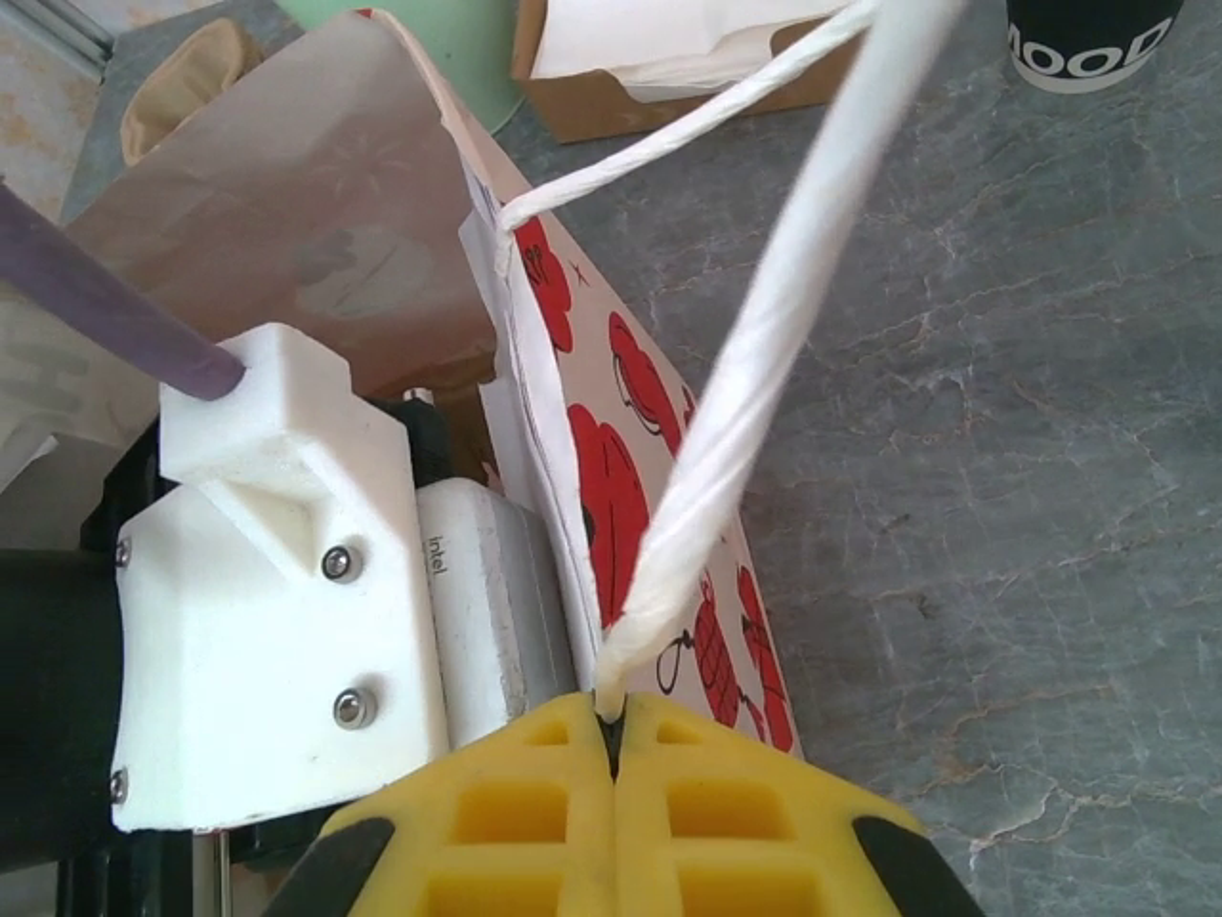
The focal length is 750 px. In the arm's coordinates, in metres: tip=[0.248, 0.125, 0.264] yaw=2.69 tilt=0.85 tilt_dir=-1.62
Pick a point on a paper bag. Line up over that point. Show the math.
Paper bag: pixel (316, 199)
Spot straight below the gripper: (865, 703)
Error right in the image ≈ -0.084 m
Error up in the image ≈ 0.116 m
Image right, in the arm's axes = (cos(yaw), sin(yaw)) = (cos(2.69), sin(2.69)) = (-0.900, 0.436)
Image up, in the arm's axes = (-sin(yaw), cos(yaw)) = (-0.436, -0.900)
Move = error right × image right + error up × image up = -0.084 × (-0.900, 0.436) + 0.116 × (-0.436, -0.900) = (0.025, -0.141) m
Target = tip + move = (0.248, 0.125) + (0.025, -0.141) = (0.273, -0.016) m
Length of the move = √(0.025² + (-0.141)²) = 0.143 m
Lined up before the move (within 0.02 m)? 0.143 ≥ 0.02, so no
